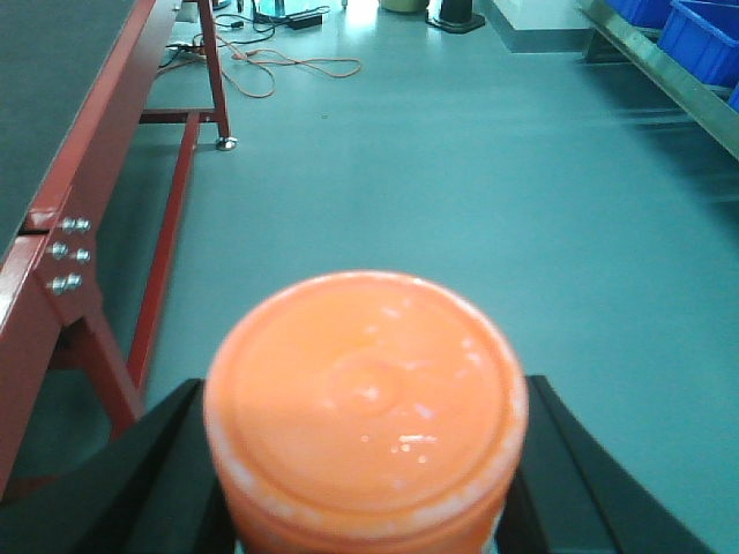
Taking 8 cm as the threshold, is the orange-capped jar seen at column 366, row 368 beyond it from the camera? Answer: Yes
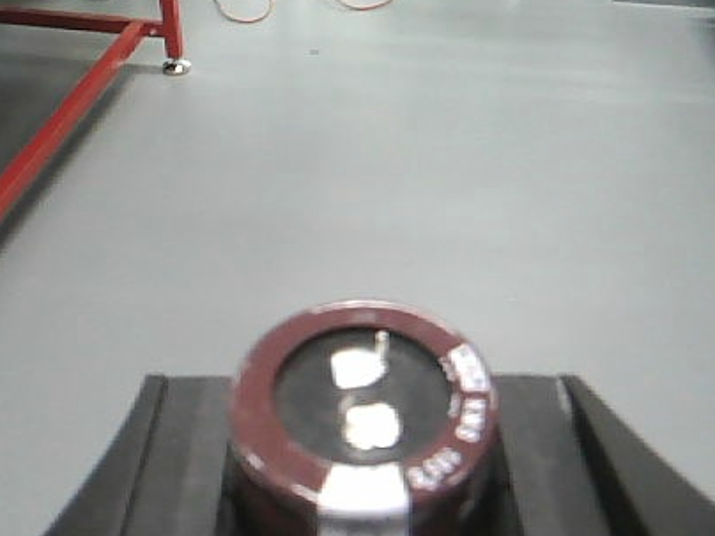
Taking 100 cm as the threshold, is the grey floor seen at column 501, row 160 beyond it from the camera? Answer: Yes
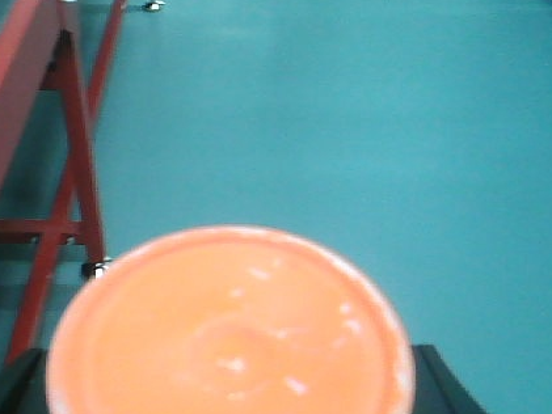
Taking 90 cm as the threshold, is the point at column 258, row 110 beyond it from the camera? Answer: Yes
